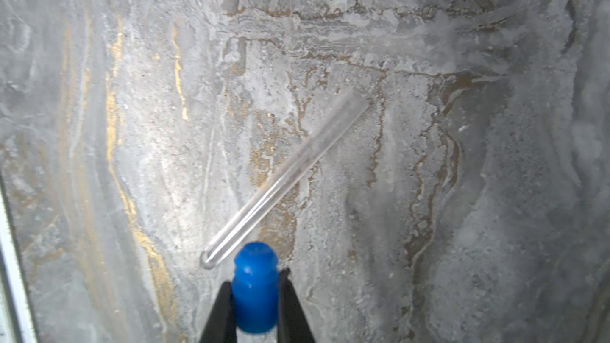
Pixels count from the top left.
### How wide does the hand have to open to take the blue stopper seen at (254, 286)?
14 mm or so.

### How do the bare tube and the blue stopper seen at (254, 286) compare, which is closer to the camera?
It's the blue stopper.

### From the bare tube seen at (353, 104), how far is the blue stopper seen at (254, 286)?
Looks like 140 mm.

